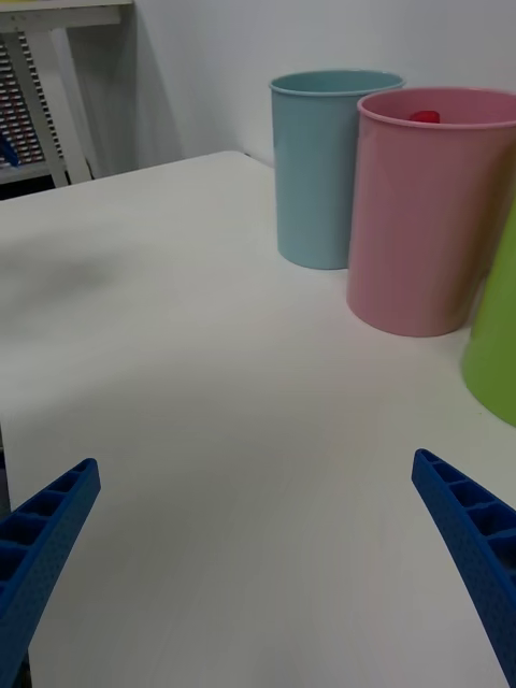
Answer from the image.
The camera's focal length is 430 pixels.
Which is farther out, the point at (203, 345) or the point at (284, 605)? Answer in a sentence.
The point at (203, 345) is more distant.
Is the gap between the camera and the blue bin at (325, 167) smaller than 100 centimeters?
Yes.
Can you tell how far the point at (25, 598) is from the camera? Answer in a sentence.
The point at (25, 598) sits about 8.8 centimeters away.
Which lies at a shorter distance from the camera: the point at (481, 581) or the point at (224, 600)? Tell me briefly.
The point at (481, 581), it seems.
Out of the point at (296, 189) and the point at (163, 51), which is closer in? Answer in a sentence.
Pretty sure it's the point at (296, 189).
